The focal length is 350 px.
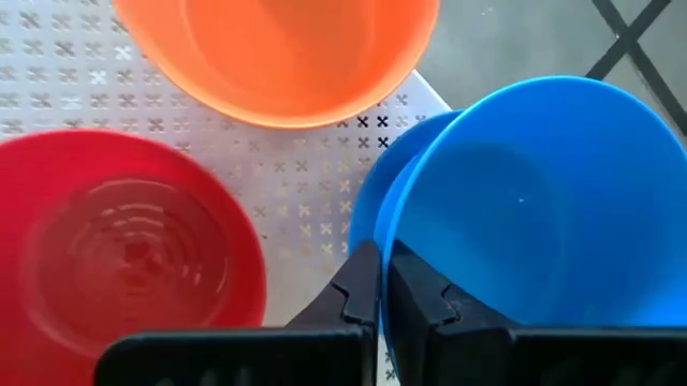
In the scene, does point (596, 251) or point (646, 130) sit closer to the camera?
point (646, 130)

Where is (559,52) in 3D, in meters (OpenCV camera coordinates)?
(0.831, -0.561, 1.357)

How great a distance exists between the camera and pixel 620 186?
13.5cm

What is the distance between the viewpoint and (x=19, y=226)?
0.137 m

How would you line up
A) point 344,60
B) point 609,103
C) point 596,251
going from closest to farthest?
1. point 609,103
2. point 596,251
3. point 344,60

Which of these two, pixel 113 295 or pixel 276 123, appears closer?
pixel 276 123

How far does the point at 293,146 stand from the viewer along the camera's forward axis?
0.598ft

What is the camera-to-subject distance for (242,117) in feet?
0.406

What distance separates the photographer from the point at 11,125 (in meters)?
0.152

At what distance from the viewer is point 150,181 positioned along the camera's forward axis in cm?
15.8

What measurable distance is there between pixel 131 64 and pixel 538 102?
0.574ft

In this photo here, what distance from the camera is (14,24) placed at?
148 mm

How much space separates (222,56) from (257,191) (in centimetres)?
6.7

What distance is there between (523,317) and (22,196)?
207 mm

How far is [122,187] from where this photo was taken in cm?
15.5

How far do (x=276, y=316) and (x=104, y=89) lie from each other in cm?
13.9

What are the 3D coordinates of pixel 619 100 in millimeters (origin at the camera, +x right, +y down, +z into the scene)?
(91, -31, 115)

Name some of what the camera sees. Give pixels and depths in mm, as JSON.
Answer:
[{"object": "orange bowl", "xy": [278, 54], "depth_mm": 167}, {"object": "blue mini bowl", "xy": [537, 204], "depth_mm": 149}, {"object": "red bowl", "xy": [118, 247], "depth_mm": 155}]
